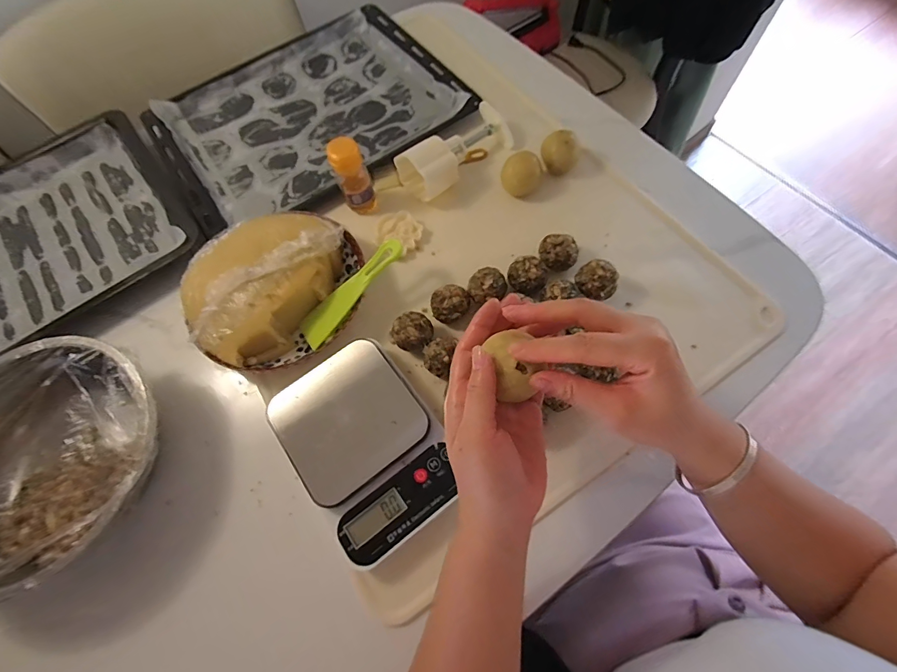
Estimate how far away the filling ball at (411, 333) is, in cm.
42.5
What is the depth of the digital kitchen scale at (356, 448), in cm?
37.7
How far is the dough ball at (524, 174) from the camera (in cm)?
49.8
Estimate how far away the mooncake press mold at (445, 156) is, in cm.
50.9
